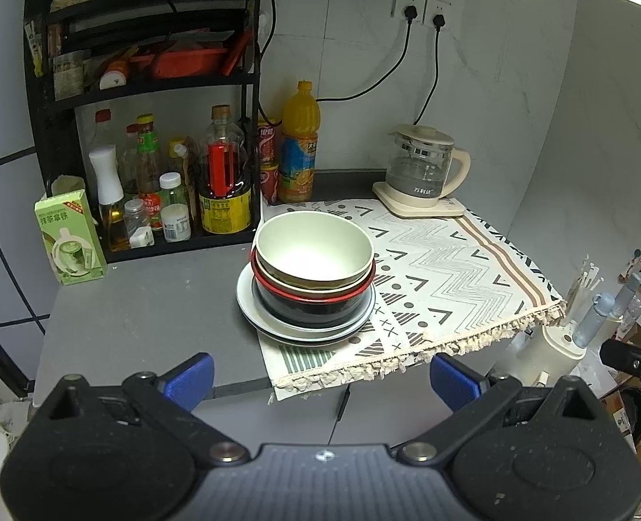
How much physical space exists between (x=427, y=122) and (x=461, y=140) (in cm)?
16.1

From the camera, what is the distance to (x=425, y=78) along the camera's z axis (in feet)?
2.488

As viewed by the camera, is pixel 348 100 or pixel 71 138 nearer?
pixel 71 138

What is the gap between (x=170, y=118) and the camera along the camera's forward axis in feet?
2.005

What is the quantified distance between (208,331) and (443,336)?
1.203 feet

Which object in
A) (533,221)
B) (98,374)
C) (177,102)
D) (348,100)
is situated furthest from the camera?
(533,221)

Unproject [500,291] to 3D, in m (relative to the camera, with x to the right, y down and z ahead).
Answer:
(0.364, 0.059, 0.598)

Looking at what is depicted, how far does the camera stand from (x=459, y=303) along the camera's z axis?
558 millimetres

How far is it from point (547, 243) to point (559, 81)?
673mm

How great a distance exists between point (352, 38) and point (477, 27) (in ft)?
1.320

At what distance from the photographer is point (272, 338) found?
457 mm

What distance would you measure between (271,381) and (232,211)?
0.320 meters

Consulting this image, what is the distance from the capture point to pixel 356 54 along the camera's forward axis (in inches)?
26.36

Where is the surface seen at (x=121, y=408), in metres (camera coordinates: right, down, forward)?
(-0.057, 0.042, 0.075)

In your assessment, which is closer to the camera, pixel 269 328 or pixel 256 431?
pixel 269 328

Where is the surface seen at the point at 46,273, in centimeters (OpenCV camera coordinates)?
(-76.7, 2.5, 68.7)

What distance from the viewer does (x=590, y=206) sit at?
90.9 centimetres

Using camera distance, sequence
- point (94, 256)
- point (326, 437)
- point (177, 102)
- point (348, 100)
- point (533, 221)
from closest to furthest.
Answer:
point (94, 256) → point (177, 102) → point (326, 437) → point (348, 100) → point (533, 221)

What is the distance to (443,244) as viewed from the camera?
70.0cm

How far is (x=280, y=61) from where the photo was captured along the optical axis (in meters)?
0.630

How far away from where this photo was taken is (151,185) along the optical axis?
21.72 inches

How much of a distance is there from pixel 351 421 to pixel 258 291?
1.257 ft

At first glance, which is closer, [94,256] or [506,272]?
[94,256]
